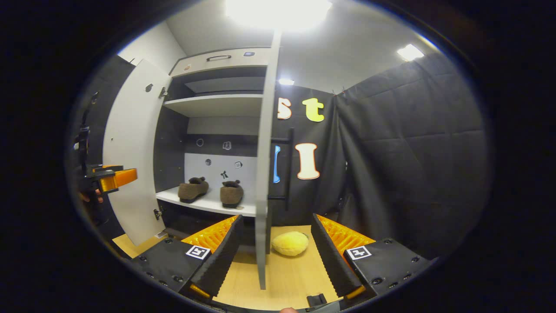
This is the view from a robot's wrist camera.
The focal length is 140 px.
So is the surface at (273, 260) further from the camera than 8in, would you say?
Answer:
yes
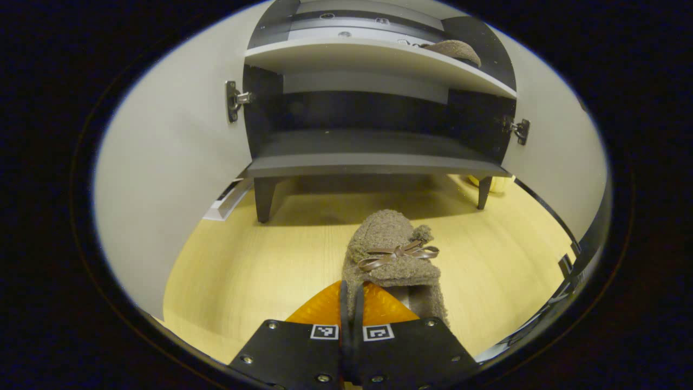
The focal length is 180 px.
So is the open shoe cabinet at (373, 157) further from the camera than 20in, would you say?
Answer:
no
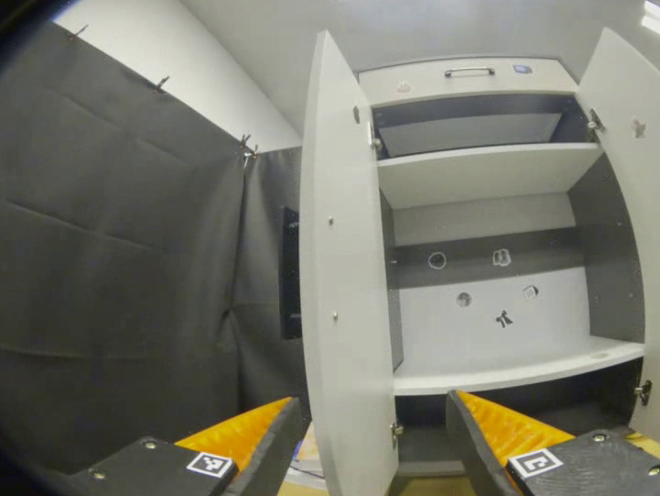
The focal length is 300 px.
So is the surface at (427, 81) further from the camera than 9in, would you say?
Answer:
yes
